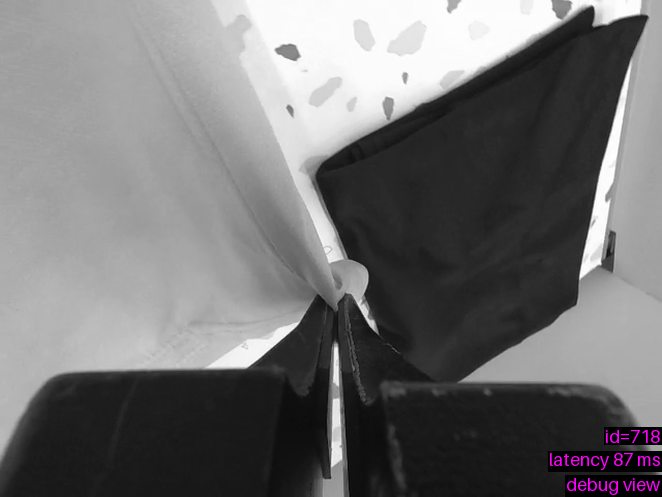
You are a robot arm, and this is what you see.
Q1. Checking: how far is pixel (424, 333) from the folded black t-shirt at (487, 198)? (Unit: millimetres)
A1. 94 mm.

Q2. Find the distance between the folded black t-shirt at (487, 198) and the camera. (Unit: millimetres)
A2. 242 mm.

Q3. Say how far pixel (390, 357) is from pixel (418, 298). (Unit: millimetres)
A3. 167 mm.

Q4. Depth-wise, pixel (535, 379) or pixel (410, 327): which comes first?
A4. Pixel (535, 379).

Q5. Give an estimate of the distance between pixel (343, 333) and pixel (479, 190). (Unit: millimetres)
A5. 164 mm.

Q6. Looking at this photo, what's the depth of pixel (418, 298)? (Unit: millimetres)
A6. 252 mm.

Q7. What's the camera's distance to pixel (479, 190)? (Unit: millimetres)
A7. 236 mm.

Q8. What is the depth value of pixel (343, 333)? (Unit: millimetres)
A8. 104 mm.

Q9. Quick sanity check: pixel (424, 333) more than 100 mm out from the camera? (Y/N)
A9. Y.

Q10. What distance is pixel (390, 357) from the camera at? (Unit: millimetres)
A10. 88 mm.

